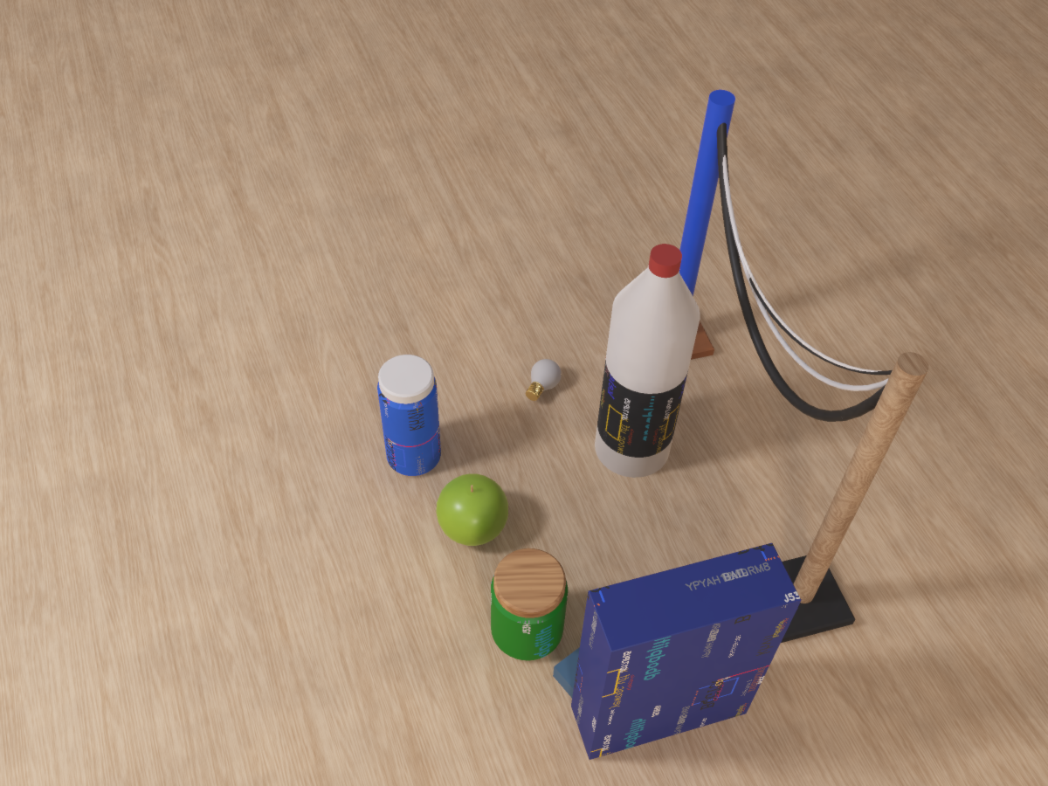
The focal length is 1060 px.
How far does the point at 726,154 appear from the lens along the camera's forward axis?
3.575 feet

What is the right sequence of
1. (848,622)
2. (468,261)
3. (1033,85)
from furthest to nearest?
(1033,85) → (468,261) → (848,622)

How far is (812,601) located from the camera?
1.112 meters

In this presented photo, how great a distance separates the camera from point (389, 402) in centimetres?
111.4

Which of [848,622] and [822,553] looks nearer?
[822,553]

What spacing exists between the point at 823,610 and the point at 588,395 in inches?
14.73

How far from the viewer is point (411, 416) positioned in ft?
3.680

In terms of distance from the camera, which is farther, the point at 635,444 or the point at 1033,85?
the point at 1033,85

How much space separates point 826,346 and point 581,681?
600 mm

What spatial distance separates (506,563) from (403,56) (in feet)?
3.307

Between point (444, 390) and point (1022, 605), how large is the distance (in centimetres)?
68.7

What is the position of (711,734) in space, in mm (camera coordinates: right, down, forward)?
(182, 333, 1036)

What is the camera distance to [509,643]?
41.45 inches

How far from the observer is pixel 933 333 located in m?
1.372

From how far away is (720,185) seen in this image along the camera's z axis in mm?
1102

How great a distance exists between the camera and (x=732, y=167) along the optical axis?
1568 millimetres

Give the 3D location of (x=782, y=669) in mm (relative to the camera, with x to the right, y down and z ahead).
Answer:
(263, 281, 1080)
